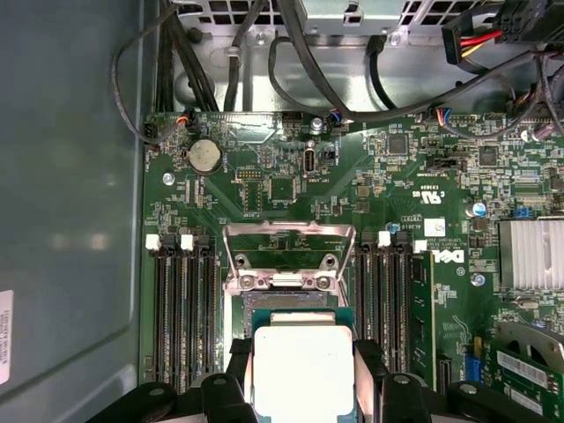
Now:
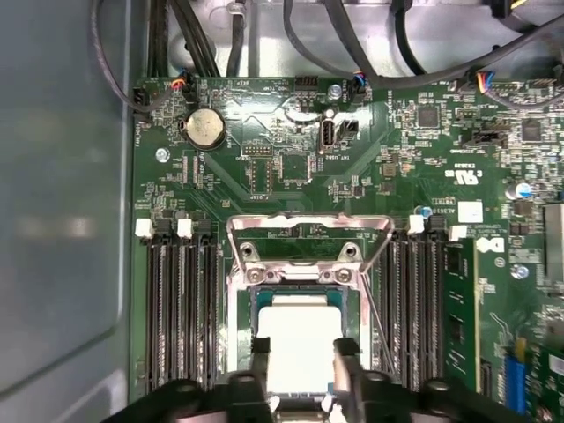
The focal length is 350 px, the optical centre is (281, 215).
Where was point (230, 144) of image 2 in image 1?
[226, 169]
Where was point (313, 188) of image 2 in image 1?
[297, 207]
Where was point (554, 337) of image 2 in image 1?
[501, 336]
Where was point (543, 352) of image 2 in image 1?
[492, 348]
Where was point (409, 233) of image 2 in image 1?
[379, 246]
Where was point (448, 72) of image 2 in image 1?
[412, 108]
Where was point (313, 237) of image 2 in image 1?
[297, 249]
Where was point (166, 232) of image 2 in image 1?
[171, 245]
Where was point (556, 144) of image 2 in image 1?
[509, 168]
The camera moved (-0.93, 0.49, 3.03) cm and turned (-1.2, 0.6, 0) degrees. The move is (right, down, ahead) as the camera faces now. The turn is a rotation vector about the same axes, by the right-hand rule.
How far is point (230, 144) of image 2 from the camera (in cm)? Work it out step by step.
In image 1: (226, 169)
Lens distortion: small
Without the rotation = (226, 169) rotated by (1.2, -0.6, 0) degrees = (222, 161)
Parallax in y = 161 − 144 = 17 px
Pixels from centre = 161 − 215 = -54 px
Depth = (focal length × move down − pixels from centre × move ahead) / parallax = (350 × 0.49 − (-54) × 3.03) / 17 = (171.5 − (-163.62)) / 17 = 335.12 / 17 = 19.7 cm
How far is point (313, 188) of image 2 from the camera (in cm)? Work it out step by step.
In image 1: (297, 207)
Lens distortion: small
Without the rotation = (297, 207) rotated by (1.2, -0.6, 0) degrees = (293, 200)
Parallax in x = 293 − 313 = -20 px
Pixels from centre = 293 − 281 = 12 px
Depth = (focal length × move right − pixels from centre × move ahead) / parallax = (350 × (-0.93) − 12 × 3.03) / (-20) = (-325.5 − 36.36) / (-20) = -361.86 / (-20) = 18.1 cm
